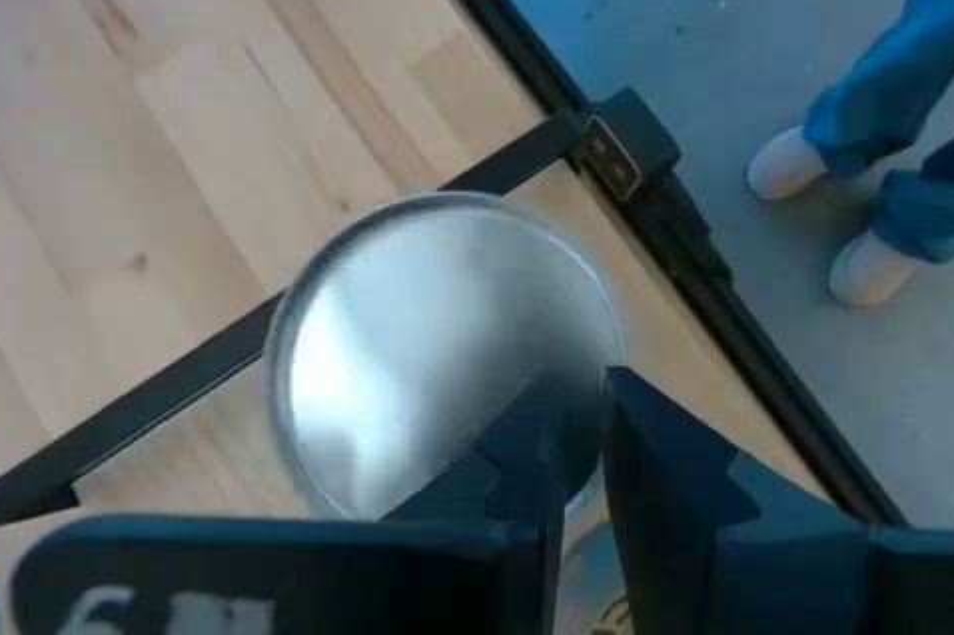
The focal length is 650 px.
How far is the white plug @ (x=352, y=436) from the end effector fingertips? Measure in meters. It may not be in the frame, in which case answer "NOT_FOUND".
NOT_FOUND

Can you see a can? Answer yes or no.
Yes.

